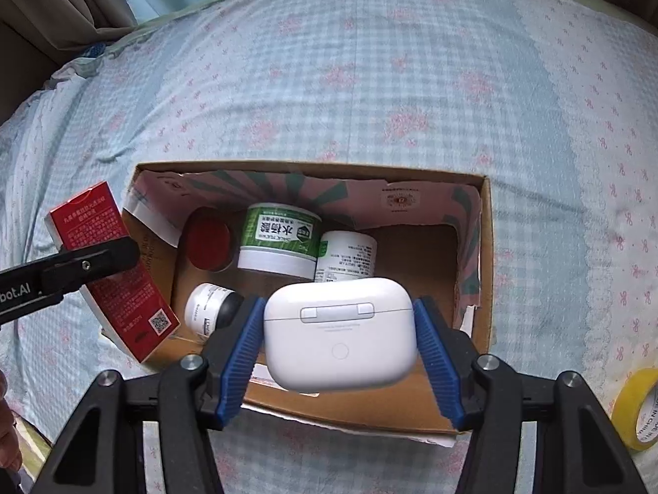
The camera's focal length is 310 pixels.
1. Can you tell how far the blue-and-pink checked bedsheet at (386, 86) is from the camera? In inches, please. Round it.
Close to 13 in.
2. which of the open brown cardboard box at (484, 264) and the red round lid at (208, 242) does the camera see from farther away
The red round lid is further away.
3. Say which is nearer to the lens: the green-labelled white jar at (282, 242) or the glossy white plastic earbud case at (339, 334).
The glossy white plastic earbud case is nearer.
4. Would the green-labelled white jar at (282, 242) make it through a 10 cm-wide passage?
Yes
